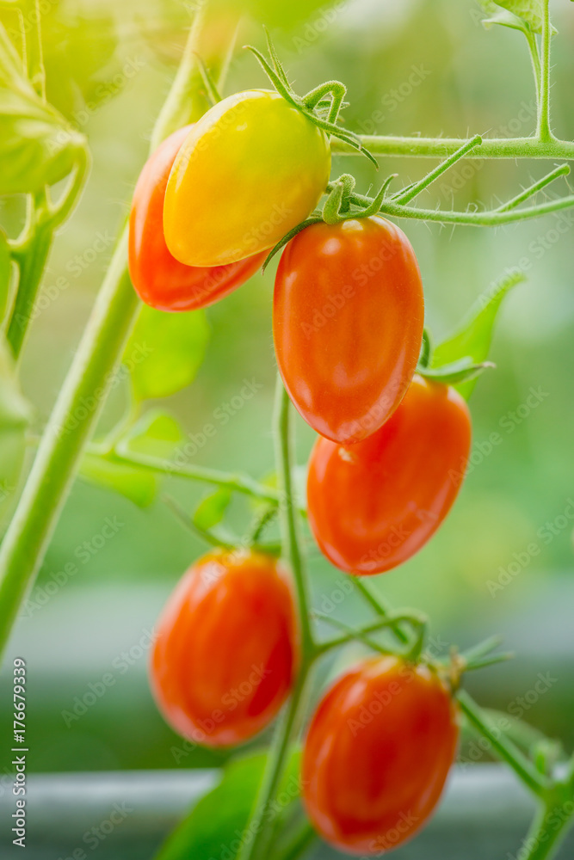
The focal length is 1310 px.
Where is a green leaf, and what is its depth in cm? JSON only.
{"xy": [475, 331], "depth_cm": 30.7}
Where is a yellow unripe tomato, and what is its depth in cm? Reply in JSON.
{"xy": [243, 179], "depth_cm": 22.4}
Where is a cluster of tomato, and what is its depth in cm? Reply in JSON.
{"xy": [351, 462], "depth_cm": 26.8}
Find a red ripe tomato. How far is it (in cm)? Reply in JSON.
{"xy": [348, 323], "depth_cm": 23.2}
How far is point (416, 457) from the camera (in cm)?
26.7
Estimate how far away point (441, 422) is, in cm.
27.1
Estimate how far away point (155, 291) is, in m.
0.243
